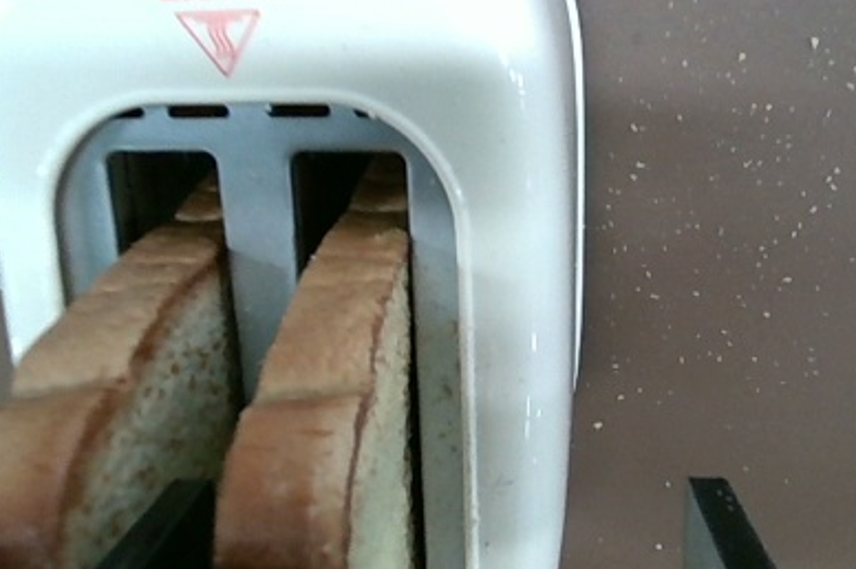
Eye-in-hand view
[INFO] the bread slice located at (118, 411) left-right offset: left 6 cm
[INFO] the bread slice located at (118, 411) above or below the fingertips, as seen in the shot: above
